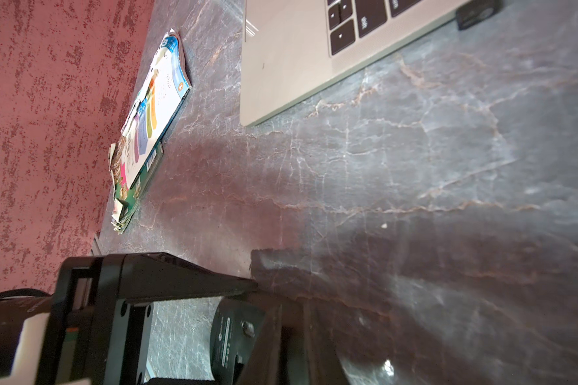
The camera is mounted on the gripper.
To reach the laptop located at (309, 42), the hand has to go right.
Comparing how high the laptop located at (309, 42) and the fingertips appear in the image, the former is higher.
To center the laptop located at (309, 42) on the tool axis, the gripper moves 13 millimeters right and 107 millimeters up.
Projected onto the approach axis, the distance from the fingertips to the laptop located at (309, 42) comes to 124 millimeters.
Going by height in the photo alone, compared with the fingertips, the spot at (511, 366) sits lower.
